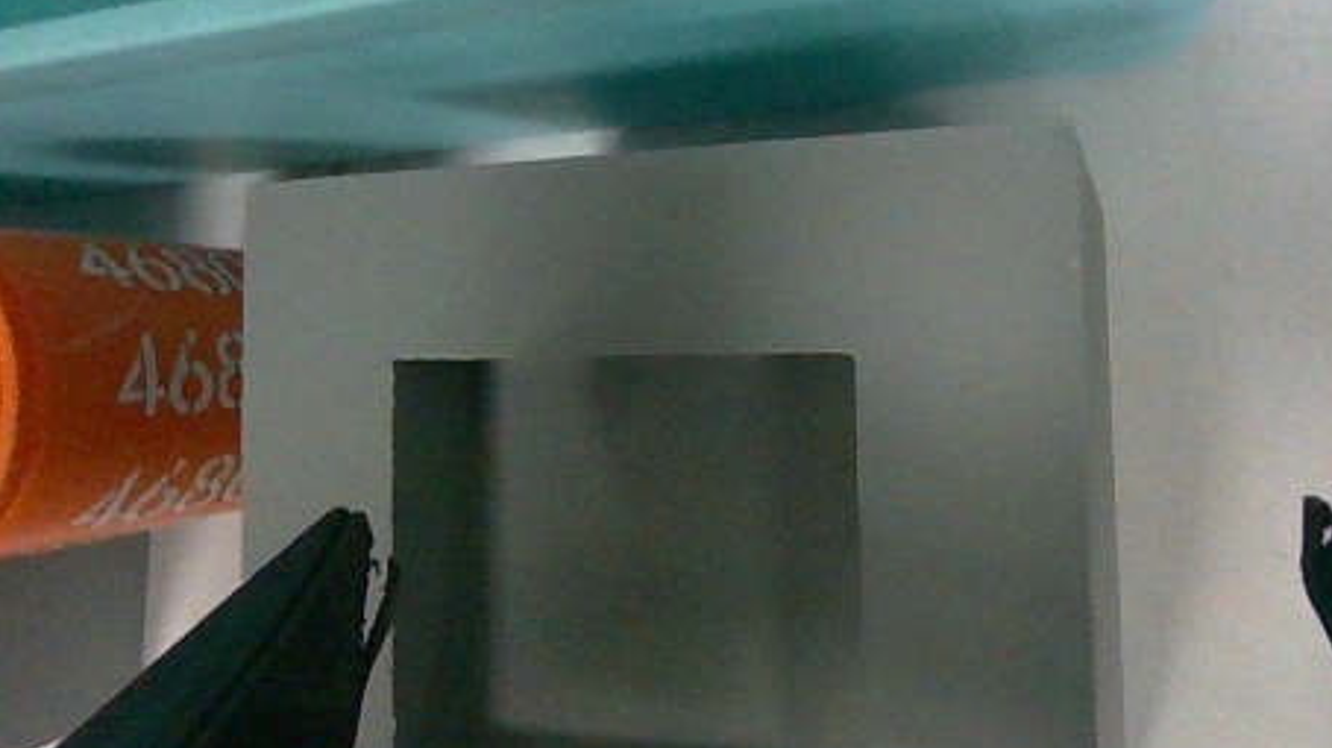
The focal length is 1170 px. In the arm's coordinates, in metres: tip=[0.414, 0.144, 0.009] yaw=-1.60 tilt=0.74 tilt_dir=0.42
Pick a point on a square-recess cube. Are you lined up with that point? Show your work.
Square-recess cube: at (996, 418)
Where the gripper would land if lowered straight down: (824, 511)
Offset right in the image ≈ 0.016 m
Offset up in the image ≈ 0.009 m
Image right, in the arm's axes = (cos(yaw), sin(yaw)) = (cos(-1.60), sin(-1.60)) = (-0.029, -1.000)
Image up, in the arm's axes = (-sin(yaw), cos(yaw)) = (1.000, -0.029)
Move = offset right × image right + offset up × image up = 0.016 × (-0.029, -1.000) + 0.009 × (1.000, -0.029) = (0.009, -0.016) m
Goal = tip + move = (0.414, 0.144) + (0.009, -0.016) = (0.423, 0.128) m
Length of the move = √(0.009² + (-0.016)²) = 0.018 m
Lined up (within 0.02 m)? 0.018 < 0.02, so yes
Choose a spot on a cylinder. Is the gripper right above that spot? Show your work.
Cylinder: at (1, 394)
Where the gripper would land if lowered straight down: (824, 511)
Offset right in the image ≈ -0.106 m
Offset up in the image ≈ 0.009 m
Image right, in the arm's axes = (cos(yaw), sin(yaw)) = (cos(-1.60), sin(-1.60)) = (-0.029, -1.000)
Image up, in the arm's axes = (-sin(yaw), cos(yaw)) = (1.000, -0.029)
Move = offset right × image right + offset up × image up = -0.106 × (-0.029, -1.000) + 0.009 × (1.000, -0.029) = (0.012, 0.106) m
Goal = tip + move = (0.414, 0.144) + (0.012, 0.106) = (0.426, 0.250) m
Length of the move = √(0.012² + 0.106²) = 0.107 m
Lined up (within 0.02 m)? 0.107 ≥ 0.02, so no
